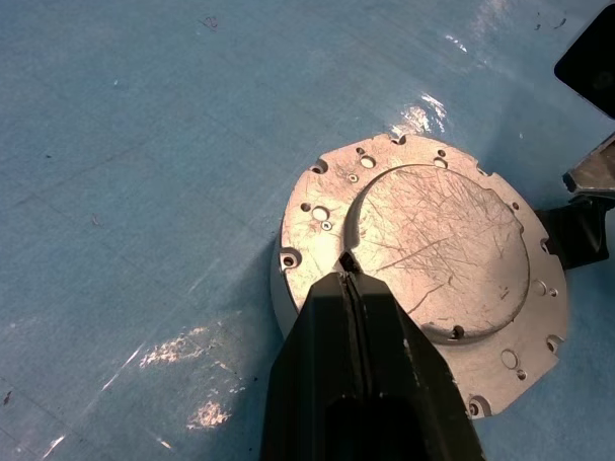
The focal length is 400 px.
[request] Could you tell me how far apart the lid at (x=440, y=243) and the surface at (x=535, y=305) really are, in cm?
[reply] About 3.6 centimetres
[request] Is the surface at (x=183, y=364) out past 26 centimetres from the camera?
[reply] No
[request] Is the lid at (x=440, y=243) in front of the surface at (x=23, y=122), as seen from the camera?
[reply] Yes
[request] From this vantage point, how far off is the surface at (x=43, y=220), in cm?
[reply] About 13.1 centimetres
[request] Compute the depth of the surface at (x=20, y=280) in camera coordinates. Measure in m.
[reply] About 0.121 metres
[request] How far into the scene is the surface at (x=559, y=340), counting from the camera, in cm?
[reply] About 12.2 centimetres
